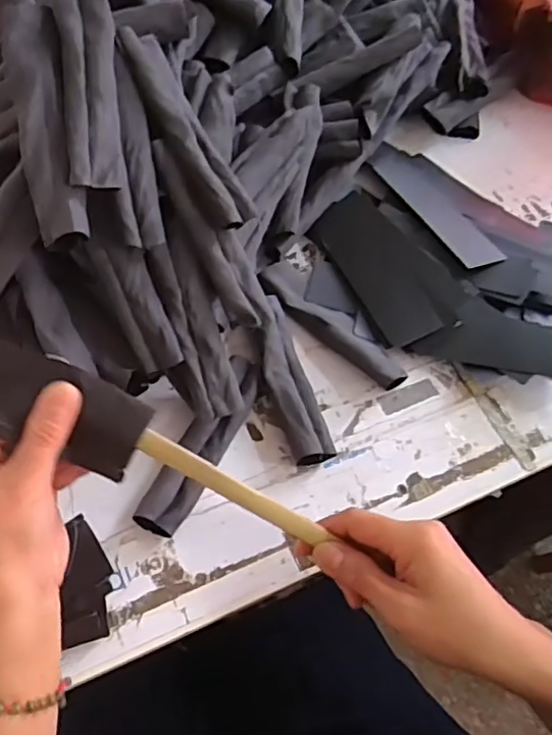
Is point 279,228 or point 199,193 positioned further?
point 279,228

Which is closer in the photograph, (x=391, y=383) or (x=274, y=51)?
(x=391, y=383)

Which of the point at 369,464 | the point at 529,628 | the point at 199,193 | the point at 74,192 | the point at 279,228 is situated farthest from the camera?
the point at 279,228

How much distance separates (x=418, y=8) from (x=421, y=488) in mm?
497

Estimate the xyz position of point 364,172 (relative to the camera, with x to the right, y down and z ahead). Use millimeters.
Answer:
(84, -188, 610)

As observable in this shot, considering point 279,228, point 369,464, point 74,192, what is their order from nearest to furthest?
point 74,192
point 369,464
point 279,228

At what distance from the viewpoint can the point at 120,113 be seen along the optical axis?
41.3 cm

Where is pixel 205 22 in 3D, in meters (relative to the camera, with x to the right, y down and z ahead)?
(-0.065, -0.311, 0.560)

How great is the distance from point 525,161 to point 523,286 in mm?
201

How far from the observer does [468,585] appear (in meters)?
0.355

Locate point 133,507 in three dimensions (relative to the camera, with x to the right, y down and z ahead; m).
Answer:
(-0.103, 0.100, 0.434)

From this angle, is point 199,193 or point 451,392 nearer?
point 199,193

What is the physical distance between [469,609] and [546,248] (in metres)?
0.377

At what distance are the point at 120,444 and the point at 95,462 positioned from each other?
18 millimetres

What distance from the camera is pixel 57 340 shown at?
42.5 centimetres

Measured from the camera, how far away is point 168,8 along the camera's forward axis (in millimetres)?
454

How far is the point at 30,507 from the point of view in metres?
0.313

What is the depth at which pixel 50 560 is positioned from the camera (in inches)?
12.71

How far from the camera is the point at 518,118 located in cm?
69.2

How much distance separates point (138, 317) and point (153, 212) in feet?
0.242

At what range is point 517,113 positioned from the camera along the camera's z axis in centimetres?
69.5

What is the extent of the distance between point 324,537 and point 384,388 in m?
0.167

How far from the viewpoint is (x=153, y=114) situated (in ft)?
1.401
